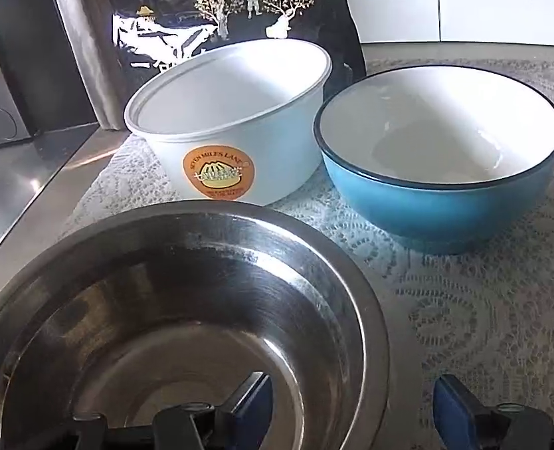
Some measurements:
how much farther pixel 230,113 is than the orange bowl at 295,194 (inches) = not in view
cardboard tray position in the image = no cardboard tray in this image
Euclidean pixel 163,238–pixel 298,188 (inches) = 6.0
blue bowl position in the image = 442,150
black snack bag pixel = 236,4
steel bowl position in the image = 169,323
